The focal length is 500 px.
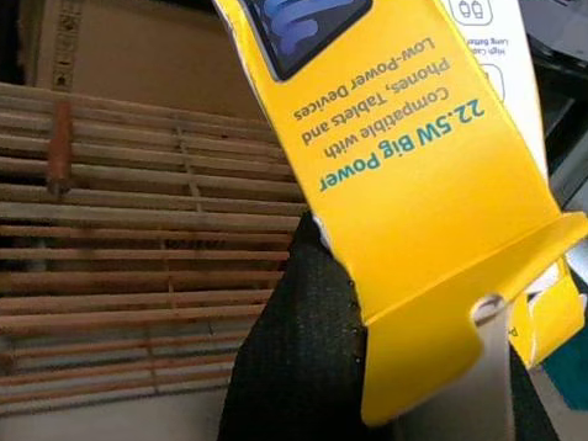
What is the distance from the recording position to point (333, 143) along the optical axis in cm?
7.8

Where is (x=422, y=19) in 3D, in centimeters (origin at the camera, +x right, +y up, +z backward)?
(2.1, 3.3, -7.7)

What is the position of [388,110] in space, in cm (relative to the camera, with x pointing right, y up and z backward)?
(1.5, 1.7, -7.6)

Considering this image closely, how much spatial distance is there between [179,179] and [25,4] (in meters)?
0.34

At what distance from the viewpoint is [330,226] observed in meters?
0.08

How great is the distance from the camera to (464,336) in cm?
7.2

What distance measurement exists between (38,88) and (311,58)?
2.382 ft

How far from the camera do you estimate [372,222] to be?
7.4cm

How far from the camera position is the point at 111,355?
35.80 inches

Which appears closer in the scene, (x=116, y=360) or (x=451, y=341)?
(x=451, y=341)

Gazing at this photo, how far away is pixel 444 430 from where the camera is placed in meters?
0.07

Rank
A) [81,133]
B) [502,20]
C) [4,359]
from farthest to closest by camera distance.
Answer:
[4,359] > [81,133] > [502,20]

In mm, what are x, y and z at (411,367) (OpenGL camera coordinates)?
(17, -21, -71)

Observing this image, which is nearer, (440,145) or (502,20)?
(440,145)

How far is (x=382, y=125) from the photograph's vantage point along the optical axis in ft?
0.25

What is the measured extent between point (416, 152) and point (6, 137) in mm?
639

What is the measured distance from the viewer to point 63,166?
22.32 inches

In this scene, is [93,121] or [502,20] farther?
[93,121]

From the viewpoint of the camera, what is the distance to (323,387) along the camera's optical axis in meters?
0.07

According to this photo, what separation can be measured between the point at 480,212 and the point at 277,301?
0.03 meters

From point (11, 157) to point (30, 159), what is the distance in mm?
19

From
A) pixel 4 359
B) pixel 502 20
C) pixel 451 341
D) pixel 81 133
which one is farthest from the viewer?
pixel 4 359
